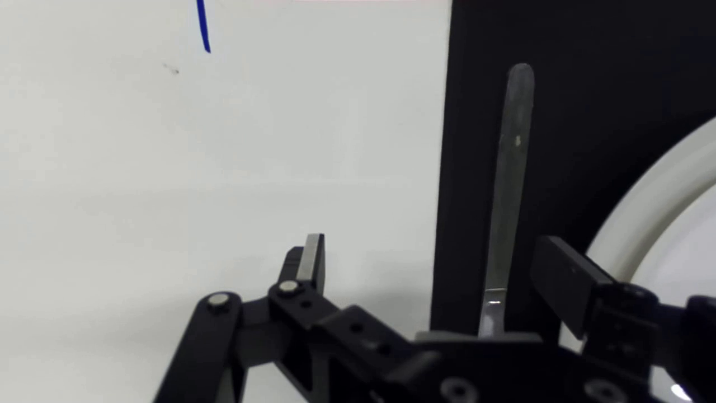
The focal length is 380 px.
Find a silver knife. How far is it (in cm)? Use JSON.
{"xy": [509, 184], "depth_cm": 18.8}
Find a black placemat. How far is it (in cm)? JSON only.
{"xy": [466, 112], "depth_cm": 17.7}
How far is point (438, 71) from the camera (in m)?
0.171
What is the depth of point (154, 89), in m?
0.161
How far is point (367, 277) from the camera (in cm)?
19.6
